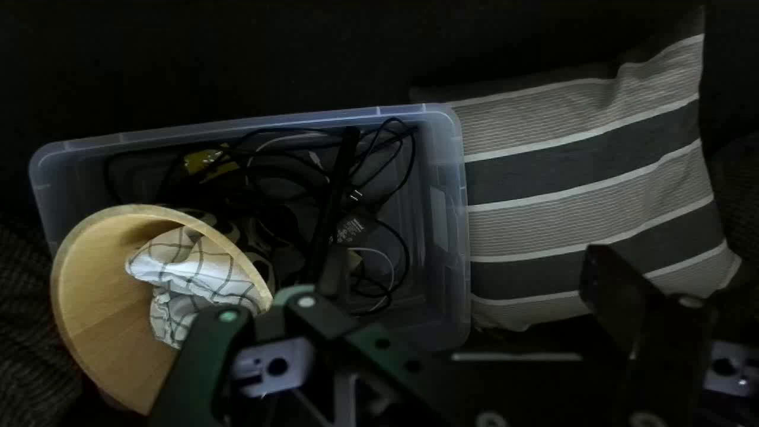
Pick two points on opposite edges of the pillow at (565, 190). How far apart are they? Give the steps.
Actual span ≈ 37.7 cm
Edges: (468, 218), (702, 152)
Span in the image = √((702 - 468)² + (218 - 152)²) = 243 px
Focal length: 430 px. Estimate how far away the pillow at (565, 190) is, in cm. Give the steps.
Distance from the camera = focal length · actual span / span in the image = 430 · 37.7 / 243 = 66.7 cm
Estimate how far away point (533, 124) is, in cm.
63.7
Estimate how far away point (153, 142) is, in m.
0.622
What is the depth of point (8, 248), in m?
0.656
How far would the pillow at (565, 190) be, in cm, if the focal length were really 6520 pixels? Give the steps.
Distance from the camera = focal length · actual span / span in the image = 6520 · 37.7 / 243 = 1011.5 cm
